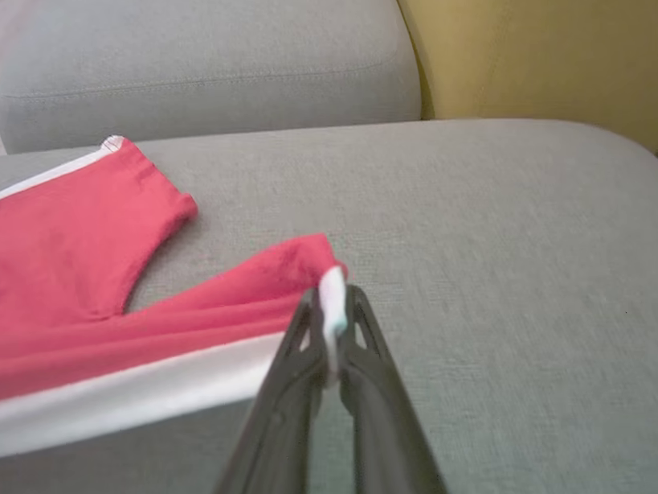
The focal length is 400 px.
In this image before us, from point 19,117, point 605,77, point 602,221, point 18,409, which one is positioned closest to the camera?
point 18,409

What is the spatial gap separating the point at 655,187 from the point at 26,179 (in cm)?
52.1

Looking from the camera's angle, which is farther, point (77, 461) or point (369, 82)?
point (369, 82)

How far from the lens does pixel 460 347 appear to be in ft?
0.737

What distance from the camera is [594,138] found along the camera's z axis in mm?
365

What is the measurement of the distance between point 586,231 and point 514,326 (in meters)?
0.105

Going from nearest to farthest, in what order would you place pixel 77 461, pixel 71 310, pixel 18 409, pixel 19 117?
1. pixel 18 409
2. pixel 77 461
3. pixel 71 310
4. pixel 19 117

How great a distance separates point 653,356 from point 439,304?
127mm

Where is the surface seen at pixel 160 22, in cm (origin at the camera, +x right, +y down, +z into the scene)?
(-21.2, -28.3, 50.7)

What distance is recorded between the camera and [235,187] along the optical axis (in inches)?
12.12

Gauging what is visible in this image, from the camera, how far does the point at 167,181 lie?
11.82 inches

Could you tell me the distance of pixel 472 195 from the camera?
30.0 centimetres

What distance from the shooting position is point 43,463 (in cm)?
19.1

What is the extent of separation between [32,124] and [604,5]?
0.644 metres

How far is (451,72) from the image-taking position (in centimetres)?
49.0

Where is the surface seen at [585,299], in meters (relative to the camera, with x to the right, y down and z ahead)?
(0.160, 0.033, 0.245)

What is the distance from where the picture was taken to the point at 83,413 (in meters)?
0.153

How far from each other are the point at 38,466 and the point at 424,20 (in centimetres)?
61.8

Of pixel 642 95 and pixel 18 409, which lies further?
pixel 642 95

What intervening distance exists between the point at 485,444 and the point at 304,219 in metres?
0.178

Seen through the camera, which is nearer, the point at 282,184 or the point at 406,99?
the point at 282,184

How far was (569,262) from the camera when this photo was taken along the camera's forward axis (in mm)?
262

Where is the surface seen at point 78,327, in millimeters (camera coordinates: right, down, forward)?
(-127, 40, 197)
